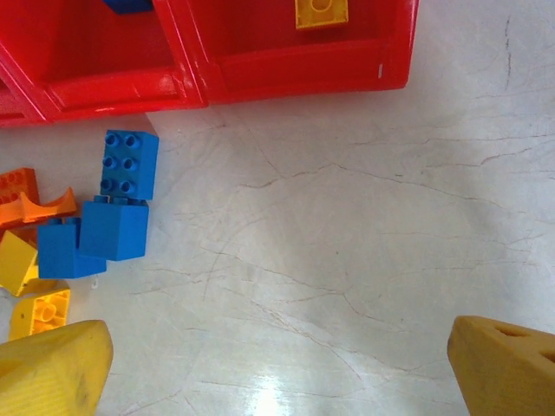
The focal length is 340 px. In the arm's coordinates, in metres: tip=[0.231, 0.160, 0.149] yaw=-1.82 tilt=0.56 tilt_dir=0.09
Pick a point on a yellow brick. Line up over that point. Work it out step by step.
Yellow brick: at (321, 13)
Where the gripper would land: (320, 273)
Error right in the picture: about 0.007 m
Error up in the picture: about 0.161 m
Picture right, in the arm's axes = (cos(yaw), sin(yaw)) = (cos(-1.82), sin(-1.82)) = (-0.247, -0.969)
Picture up, in the arm's axes = (-sin(yaw), cos(yaw)) = (0.969, -0.247)
Move = error right * picture right + error up * picture up = 0.007 * (-0.247, -0.969) + 0.161 * (0.969, -0.247) = (0.154, -0.047) m
Target = tip + move = (0.231, 0.160) + (0.154, -0.047) = (0.385, 0.113) m
Distance to move = sqrt(0.154^2 + (-0.047)^2) = 0.161 m
Already lined up (within 0.02 m)? 0.161 >= 0.02, so no
